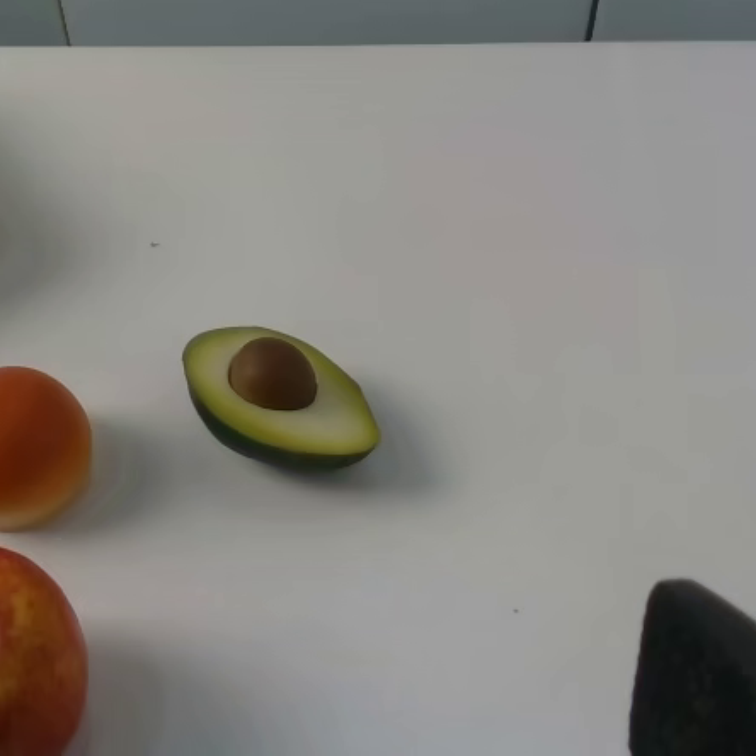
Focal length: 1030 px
which way does the avocado located at (273, 397) need to move to get to the apple located at (16, 671)? left or right?

left

Toward the avocado located at (273, 397), does the apple located at (16, 671) need to move up or down in the image?

up

Assess: is the avocado located at (273, 397) too wide for a finger spread of 2.9 cm?

yes

